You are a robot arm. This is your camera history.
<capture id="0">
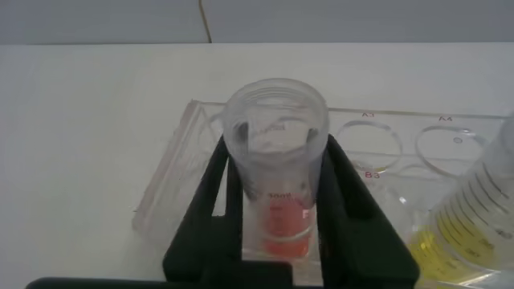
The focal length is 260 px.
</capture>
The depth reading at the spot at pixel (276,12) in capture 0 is twenty-nine centimetres.
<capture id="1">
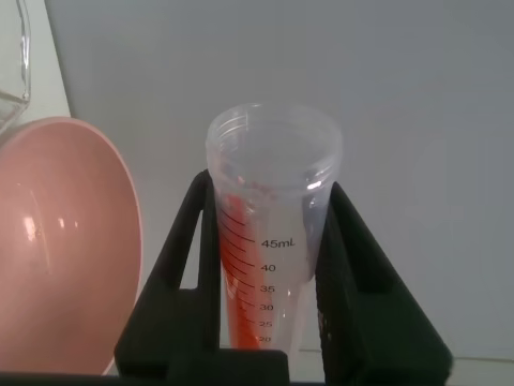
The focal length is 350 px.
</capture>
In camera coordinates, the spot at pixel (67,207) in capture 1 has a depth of twenty-three centimetres.
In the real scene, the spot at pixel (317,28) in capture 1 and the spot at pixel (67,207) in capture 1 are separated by twenty-two centimetres, point to point.
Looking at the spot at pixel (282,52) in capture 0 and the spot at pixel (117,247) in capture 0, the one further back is the spot at pixel (282,52) in capture 0.
